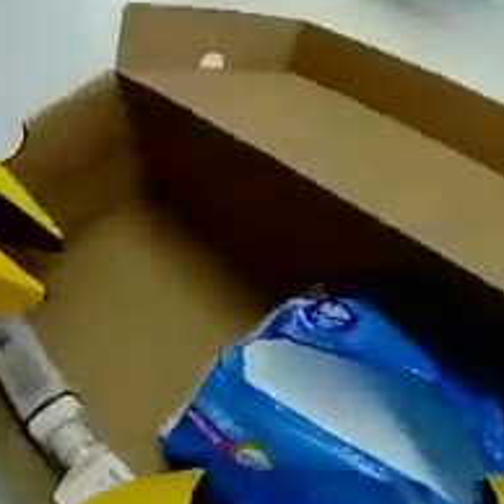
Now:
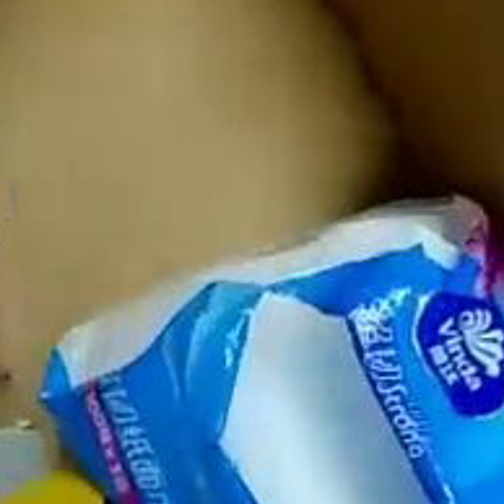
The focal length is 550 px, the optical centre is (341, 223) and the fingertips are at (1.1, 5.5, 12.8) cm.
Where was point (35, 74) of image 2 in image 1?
[69, 326]
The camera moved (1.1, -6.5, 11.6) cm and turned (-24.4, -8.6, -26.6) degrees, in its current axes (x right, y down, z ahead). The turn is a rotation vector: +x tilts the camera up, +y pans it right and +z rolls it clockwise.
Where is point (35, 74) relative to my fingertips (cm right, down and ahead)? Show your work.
Same point in image 1: (69, 326)
Lens distortion: large, but it has little effect on this depth
Without the rotation = (69, 326) rotated by (24.4, 8.6, 26.6) degrees = (189, -18)
Disparity in x = 189 - 35 = 154 px
Pixels from centre = 189 - 341 = -152 px
Depth = (focal length * move right - pixels from centre * move ahead) / disparity = (550 * 1.1 - (-152) * 11.6) / 154 = (605 - (-1763.2)) / 154 = 2368.2 / 154 = 15.4 cm
Right of the camera ~ -10.0 cm
Down from the camera ~ -4.8 cm
Offset = (right, down, depth) - fingertips = (-10.0, -4.8, 15.4) - (1.1, 5.5, 12.8) = (-11.1, -10.3, 2.6) cm
Is that point where the fingertips would close? no
